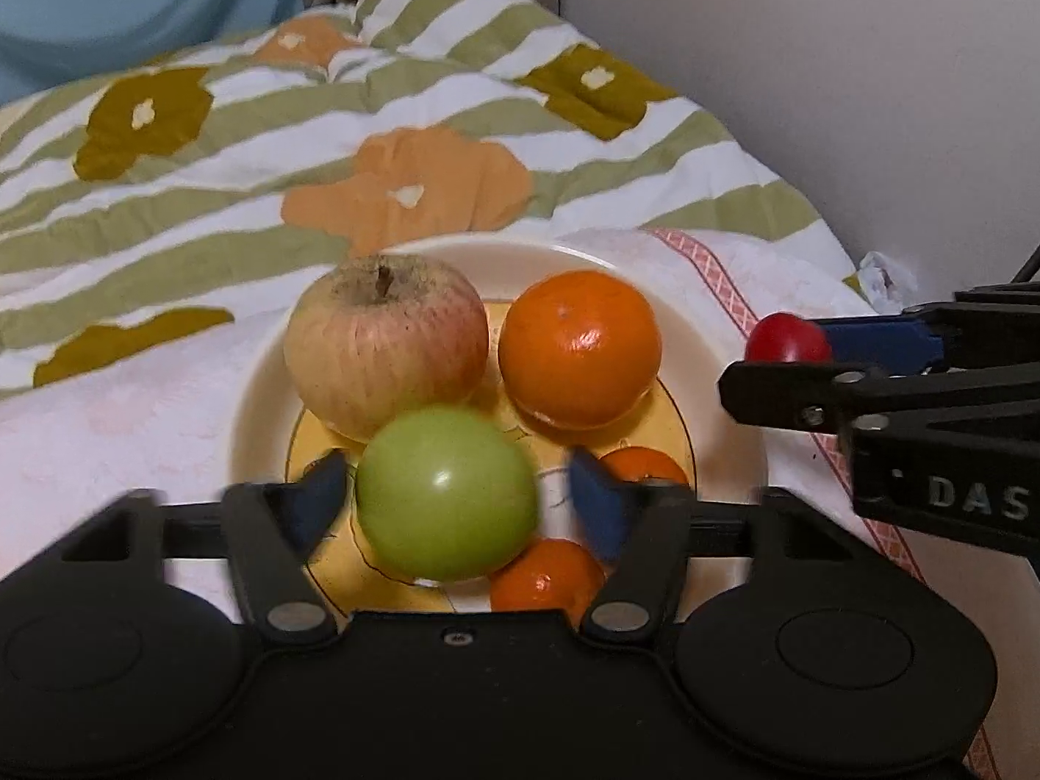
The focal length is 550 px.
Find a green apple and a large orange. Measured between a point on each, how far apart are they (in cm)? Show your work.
Green apple: pixel (445, 489), depth ≈ 13.3 cm
Large orange: pixel (579, 350), depth ≈ 19.0 cm
Difference in the image plane ≈ 5.7 cm
Depth difference = 19.0 − 13.3 = 5.7 cm
Total distance = √(difference in the image plane² + depth difference²) = √(5.7² + 5.7²) = 8.1 cm
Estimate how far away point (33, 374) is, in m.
0.472
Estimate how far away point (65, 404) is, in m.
0.232
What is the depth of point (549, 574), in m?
0.150
